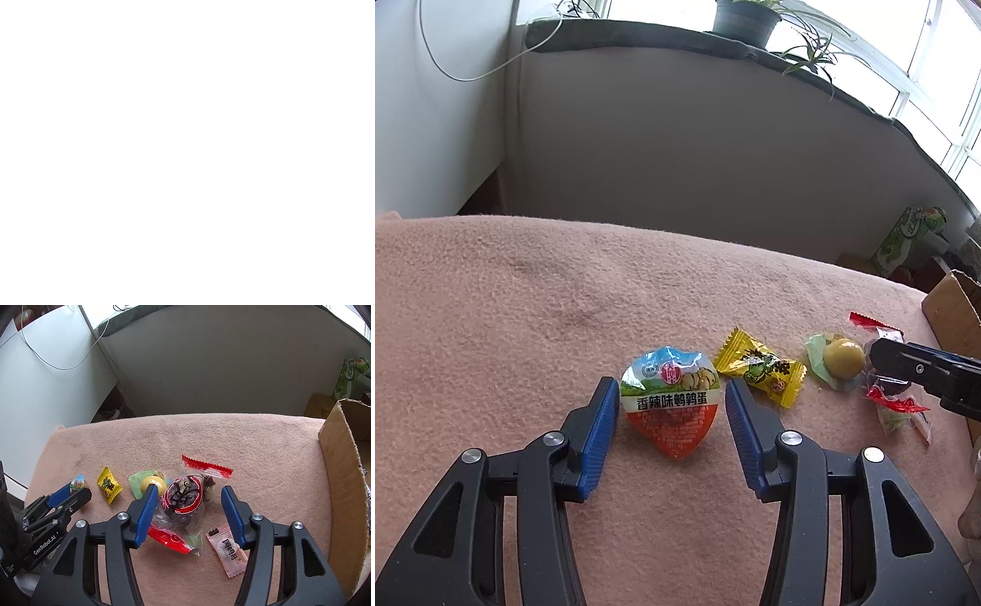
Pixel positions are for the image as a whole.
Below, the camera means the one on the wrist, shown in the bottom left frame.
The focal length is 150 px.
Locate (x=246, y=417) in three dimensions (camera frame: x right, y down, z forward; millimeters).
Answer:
(75, -46, 167)

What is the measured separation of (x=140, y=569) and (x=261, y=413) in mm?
780

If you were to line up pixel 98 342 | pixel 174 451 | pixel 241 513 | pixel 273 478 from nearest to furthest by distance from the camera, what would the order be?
pixel 241 513
pixel 273 478
pixel 174 451
pixel 98 342

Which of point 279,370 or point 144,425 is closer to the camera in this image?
point 144,425

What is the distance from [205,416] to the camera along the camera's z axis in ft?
0.60

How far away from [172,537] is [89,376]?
64.5 centimetres

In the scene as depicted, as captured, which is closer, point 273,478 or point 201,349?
point 273,478

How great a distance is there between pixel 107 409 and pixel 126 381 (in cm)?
18.1

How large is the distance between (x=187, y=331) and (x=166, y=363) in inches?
6.59

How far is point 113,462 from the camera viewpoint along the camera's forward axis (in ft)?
0.59

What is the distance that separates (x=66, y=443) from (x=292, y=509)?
39.5cm

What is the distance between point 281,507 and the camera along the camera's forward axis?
109 mm

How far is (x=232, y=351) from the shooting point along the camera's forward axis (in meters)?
0.42

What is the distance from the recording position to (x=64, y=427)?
343 mm

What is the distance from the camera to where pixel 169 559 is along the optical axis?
11.1cm

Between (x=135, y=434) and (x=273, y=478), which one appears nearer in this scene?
(x=273, y=478)

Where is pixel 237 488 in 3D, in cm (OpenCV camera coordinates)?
(4.9, 3.1, 13.0)

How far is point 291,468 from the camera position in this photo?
12.3cm

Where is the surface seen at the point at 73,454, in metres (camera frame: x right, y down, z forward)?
(-0.211, 0.000, 0.217)

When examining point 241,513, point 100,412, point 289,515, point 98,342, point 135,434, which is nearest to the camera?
point 241,513

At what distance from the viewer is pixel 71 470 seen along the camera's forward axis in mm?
196

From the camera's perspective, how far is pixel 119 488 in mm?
149

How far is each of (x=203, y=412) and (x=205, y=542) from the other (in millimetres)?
694
